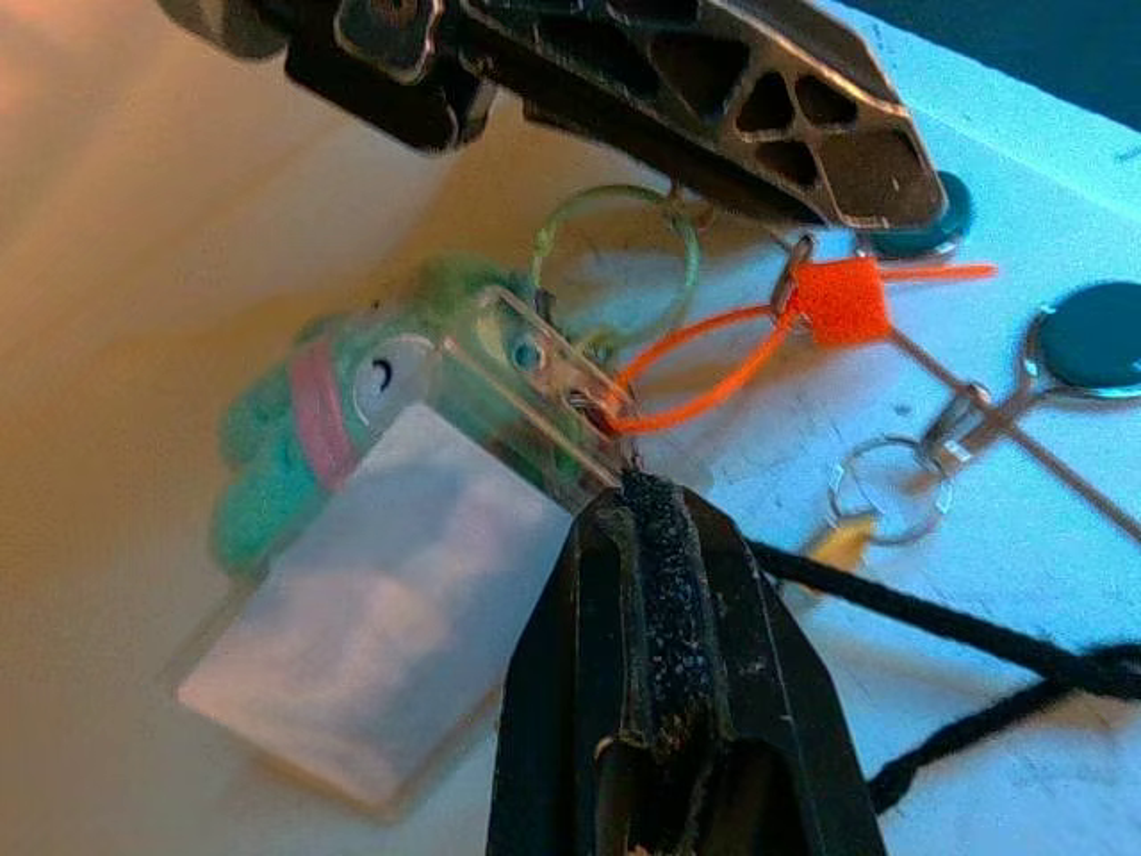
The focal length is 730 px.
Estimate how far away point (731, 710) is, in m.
0.07
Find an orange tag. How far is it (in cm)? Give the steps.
Location: (842, 302)
Endpoints: (797, 308), (885, 295)
Size in the image = sqrt((885 - 797)^2 + (308 - 295)^2) = 89 px
Physical size ≈ 1.4 cm
Depth = focal length * physical size / size in the image = 730 * 1.4 / 89 = 11.5 cm
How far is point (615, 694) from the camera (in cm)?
6.9
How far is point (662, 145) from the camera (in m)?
0.10
